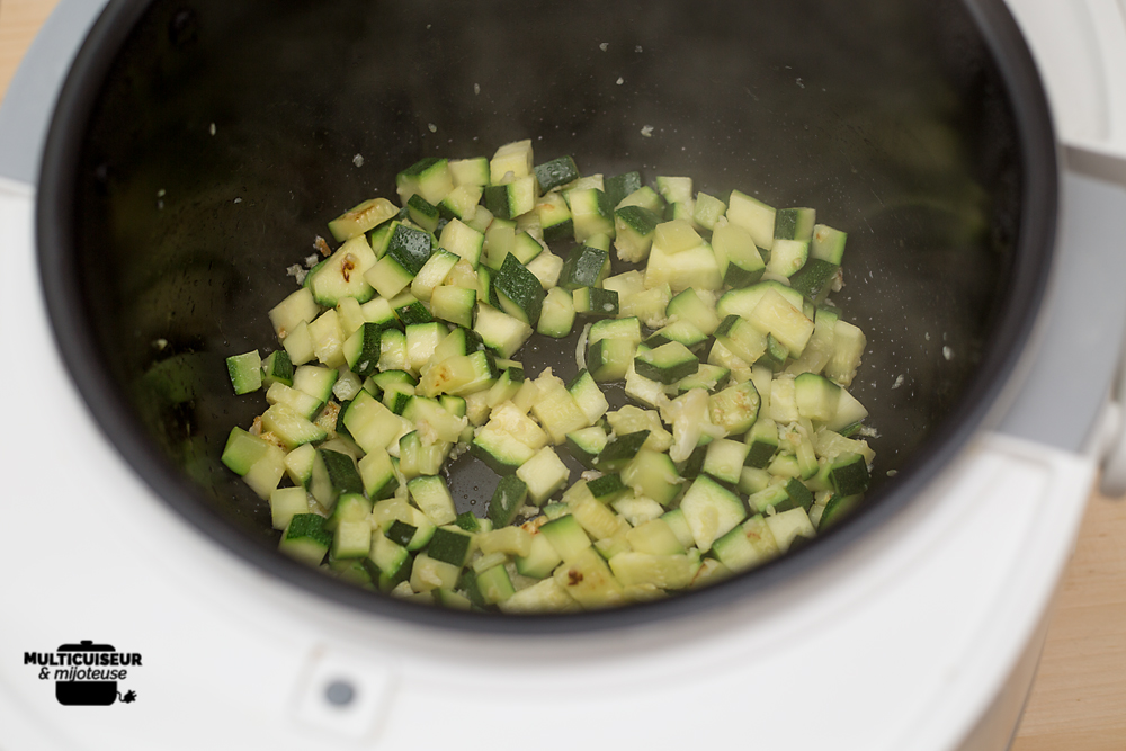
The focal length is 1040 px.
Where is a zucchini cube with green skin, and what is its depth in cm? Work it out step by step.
Position in the image: (711, 511)
Endpoints: (706, 475), (711, 547)
Size in pixels = √((711 - 706)² + (547 - 475)²) = 72 px
Real size ≈ 1.7 cm
Distance = focal length · real size / size in pixels = 1040 · 1.7 / 72 = 24.6 cm
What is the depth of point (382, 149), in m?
0.28
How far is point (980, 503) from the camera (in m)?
0.17
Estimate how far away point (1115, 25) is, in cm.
19.7
